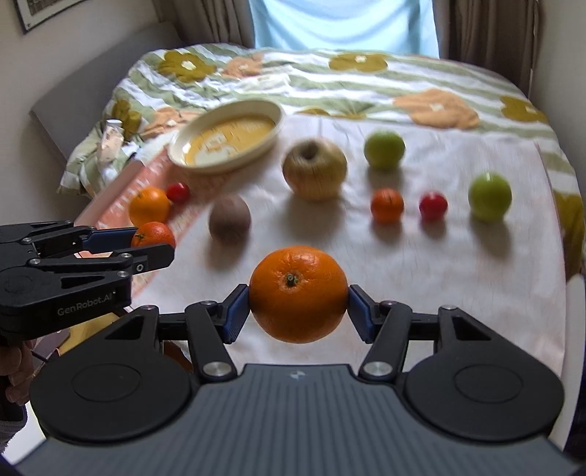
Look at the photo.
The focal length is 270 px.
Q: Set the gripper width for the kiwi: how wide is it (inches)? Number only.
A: 1.9
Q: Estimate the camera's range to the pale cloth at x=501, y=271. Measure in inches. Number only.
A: 8.6
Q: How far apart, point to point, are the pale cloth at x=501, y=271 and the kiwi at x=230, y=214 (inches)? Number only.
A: 11.6
